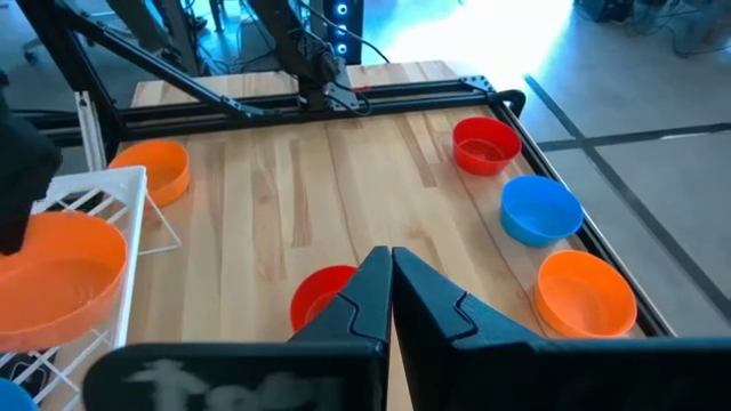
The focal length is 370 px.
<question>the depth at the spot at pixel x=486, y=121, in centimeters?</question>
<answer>~68.6 cm.</answer>
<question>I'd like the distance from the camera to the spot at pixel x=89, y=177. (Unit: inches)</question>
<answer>~16.1 in.</answer>
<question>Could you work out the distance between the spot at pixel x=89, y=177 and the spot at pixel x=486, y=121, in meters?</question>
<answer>~0.610 m.</answer>
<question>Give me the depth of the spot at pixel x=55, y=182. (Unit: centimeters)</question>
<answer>~40.0 cm.</answer>
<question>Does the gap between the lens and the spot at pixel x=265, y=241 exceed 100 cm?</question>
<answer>Nope.</answer>
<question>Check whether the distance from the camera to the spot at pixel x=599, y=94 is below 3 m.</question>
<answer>Yep.</answer>
